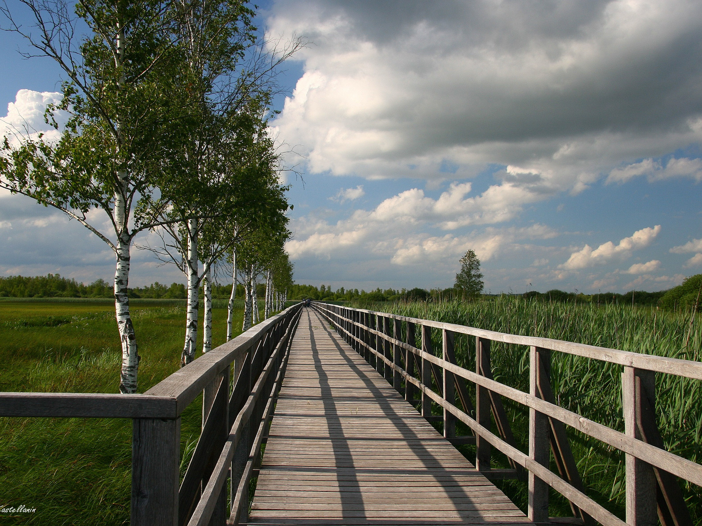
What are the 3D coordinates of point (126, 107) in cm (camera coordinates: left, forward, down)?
(469, 946, -325)

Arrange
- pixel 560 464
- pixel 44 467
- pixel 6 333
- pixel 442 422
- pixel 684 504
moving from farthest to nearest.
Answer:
pixel 6 333
pixel 442 422
pixel 44 467
pixel 560 464
pixel 684 504

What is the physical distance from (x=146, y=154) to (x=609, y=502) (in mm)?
10285

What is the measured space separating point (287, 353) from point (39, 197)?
21.4 ft

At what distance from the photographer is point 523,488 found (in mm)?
3679

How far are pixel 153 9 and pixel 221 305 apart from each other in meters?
73.1

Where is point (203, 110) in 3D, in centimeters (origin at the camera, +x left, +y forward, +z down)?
(397, 1210, -410)

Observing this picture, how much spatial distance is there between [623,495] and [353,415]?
3048 millimetres

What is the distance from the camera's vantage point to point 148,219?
1203cm

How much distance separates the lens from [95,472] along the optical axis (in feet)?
12.7

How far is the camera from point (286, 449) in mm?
4444

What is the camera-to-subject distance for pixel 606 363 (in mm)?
4898

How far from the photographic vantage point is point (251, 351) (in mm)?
3689

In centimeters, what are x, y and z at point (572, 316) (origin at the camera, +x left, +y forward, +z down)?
(-406, 813, 98)

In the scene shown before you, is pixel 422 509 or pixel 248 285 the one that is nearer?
pixel 422 509

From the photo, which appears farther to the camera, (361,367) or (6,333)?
(6,333)

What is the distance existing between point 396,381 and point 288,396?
5.71 ft

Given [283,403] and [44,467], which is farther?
[283,403]

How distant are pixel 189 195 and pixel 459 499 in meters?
9.27

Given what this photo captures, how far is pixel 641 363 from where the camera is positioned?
81.0 inches

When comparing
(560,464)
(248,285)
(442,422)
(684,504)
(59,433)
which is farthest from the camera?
(248,285)

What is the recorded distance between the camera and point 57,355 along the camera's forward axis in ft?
43.1

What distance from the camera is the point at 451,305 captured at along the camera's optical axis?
9.83m
